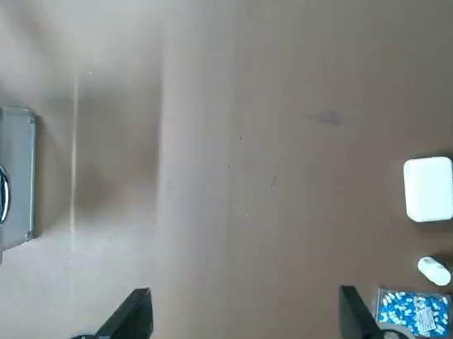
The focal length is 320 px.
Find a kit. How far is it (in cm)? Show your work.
Pixel: (15, 177)
Edges: (18, 107), (18, 245)
Apparent size = 245 − 107 = 138 px
Real size ≈ 24.6 cm
Depth = focal length × real size ÷ apparent size = 320 × 24.6 ÷ 138 = 57.0 cm
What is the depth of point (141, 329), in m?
0.129
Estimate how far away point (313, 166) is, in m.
0.574
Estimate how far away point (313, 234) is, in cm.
58.4
